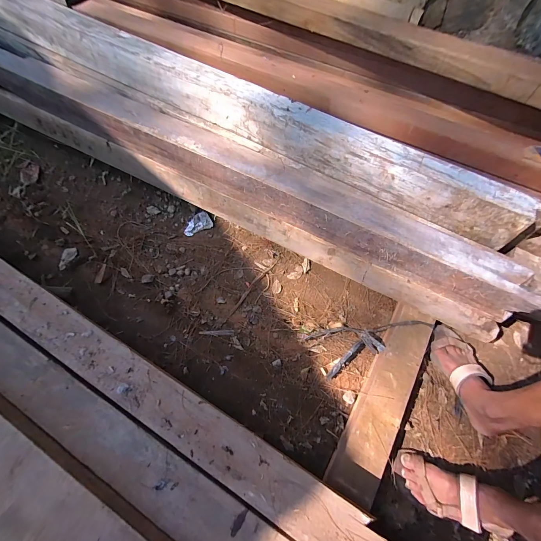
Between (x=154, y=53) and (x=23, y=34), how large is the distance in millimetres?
509

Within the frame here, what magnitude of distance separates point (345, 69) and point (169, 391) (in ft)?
3.18

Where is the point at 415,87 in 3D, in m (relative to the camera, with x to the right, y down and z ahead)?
(0.391, -0.488, 0.785)

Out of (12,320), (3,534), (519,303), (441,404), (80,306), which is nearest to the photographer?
(3,534)

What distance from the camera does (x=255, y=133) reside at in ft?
2.52

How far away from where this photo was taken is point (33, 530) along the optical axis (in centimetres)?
42.9

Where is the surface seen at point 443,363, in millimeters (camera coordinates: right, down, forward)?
(454, 245, 728)

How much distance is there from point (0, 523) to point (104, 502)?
152mm

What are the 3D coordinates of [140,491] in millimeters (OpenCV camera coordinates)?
(-233, 397, 495)

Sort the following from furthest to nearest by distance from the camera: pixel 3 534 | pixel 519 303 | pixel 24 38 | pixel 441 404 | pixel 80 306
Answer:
1. pixel 24 38
2. pixel 80 306
3. pixel 441 404
4. pixel 519 303
5. pixel 3 534

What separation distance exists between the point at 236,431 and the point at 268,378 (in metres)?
0.21

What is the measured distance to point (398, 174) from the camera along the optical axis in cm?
64.7

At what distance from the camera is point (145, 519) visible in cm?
46.6

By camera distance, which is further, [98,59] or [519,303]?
[98,59]

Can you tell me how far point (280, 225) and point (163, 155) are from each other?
387 mm

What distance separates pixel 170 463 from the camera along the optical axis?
523 millimetres

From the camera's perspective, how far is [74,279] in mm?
837

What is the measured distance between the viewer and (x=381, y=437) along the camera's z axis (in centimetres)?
62.1

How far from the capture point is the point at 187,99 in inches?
31.38

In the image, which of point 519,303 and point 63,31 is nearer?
point 519,303

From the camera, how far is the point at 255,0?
31.38 inches

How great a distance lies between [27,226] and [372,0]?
3.881 ft

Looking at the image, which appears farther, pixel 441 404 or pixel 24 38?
pixel 24 38
